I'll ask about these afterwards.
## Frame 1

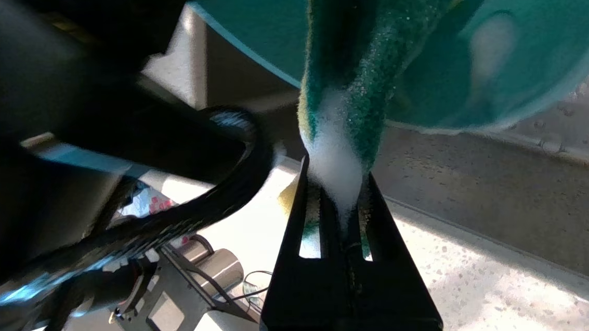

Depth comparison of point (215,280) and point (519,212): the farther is point (215,280).
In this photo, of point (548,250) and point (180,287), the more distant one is point (180,287).
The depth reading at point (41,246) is 3.1 inches.
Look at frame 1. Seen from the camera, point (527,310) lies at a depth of 7.6 inches.
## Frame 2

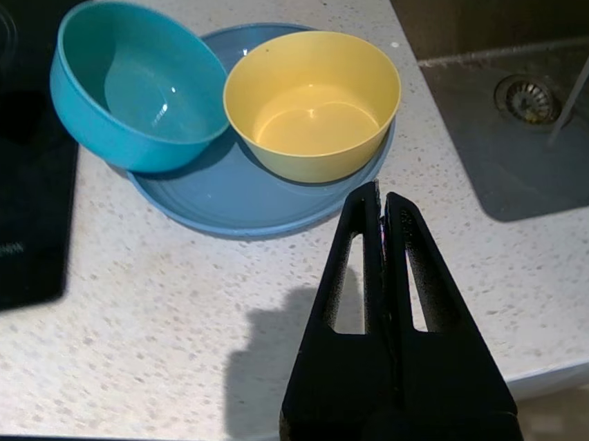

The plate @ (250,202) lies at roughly 12.4 inches from the camera.
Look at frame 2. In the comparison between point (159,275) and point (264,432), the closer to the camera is point (264,432).
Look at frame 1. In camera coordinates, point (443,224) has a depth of 8.7 inches.
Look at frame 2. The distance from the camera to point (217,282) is 11.7 inches.
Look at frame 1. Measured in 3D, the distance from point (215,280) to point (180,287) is 2.0 inches.
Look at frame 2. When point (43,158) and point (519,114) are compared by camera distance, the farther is point (519,114).
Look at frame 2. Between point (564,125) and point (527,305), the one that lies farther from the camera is point (564,125).
